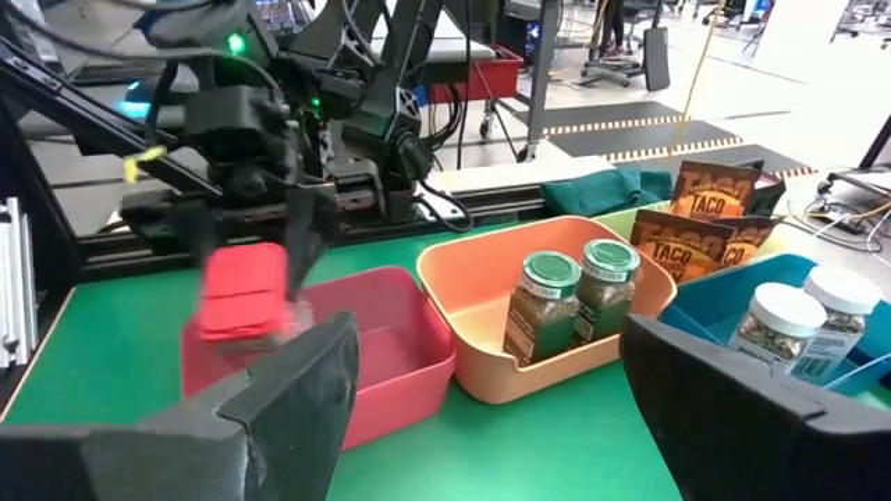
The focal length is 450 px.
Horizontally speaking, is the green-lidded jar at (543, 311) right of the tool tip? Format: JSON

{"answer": true}

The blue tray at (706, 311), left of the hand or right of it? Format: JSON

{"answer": "right"}

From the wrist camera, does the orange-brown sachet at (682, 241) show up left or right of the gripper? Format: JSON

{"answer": "right"}

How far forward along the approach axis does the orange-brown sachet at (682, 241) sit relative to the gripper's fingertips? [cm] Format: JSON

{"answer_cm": 29.1}

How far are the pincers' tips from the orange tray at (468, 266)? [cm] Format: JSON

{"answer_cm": 33.1}

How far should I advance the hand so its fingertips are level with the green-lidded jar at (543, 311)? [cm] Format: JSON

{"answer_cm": 21.0}

